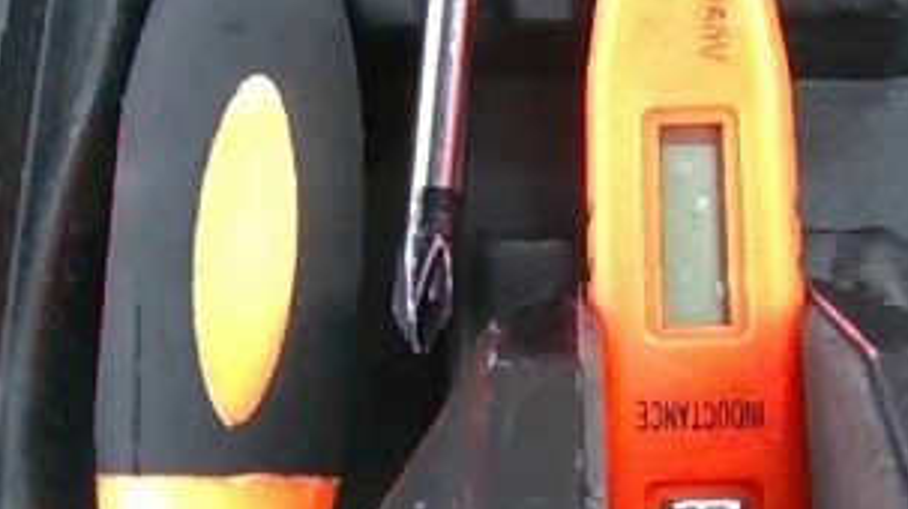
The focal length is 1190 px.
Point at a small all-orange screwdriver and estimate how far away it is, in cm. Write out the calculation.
Location: (693, 229)
Edges: (590, 191), (796, 183)
Size in pixels = sqrt((796 - 590)^2 + (191 - 183)^2) = 206 px
Actual size ≈ 1.6 cm
Depth = focal length * actual size / size in pixels = 1190 * 1.6 / 206 = 9.2 cm
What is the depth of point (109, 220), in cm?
11.3
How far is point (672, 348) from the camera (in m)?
0.091
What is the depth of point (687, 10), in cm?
9.7
